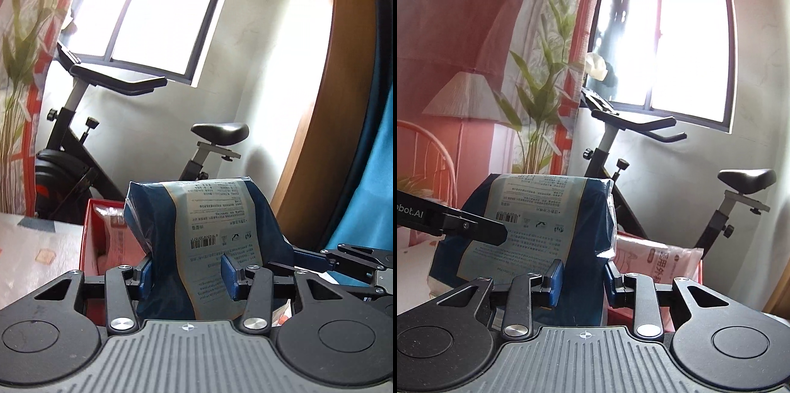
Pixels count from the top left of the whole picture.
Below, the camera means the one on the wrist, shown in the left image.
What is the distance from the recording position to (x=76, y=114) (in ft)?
3.203

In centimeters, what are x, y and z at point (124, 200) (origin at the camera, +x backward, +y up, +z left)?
(-93.1, -1.7, 30.9)

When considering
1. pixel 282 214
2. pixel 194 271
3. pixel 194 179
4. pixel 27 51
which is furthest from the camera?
pixel 194 179

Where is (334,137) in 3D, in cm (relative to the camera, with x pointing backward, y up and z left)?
(-70.4, 22.3, -51.2)

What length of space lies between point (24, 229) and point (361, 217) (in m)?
0.876

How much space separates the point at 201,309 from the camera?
0.131m

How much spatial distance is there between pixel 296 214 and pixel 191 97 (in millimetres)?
781

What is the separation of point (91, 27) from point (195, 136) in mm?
936

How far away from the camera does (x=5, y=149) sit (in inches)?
16.72

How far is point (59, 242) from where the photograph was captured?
1.380ft

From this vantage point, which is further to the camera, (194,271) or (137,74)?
(137,74)

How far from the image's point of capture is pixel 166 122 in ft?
3.681

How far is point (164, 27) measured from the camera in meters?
1.041

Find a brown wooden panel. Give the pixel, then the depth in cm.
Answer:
[322,145], 70.2 cm

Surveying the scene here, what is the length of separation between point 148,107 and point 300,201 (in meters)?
0.839

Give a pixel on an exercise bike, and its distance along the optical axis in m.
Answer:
(78,169), 0.801 m

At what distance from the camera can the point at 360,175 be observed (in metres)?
0.765

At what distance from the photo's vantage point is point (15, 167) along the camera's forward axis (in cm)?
49.7

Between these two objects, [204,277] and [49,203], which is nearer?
[204,277]

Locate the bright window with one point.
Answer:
[158,33]
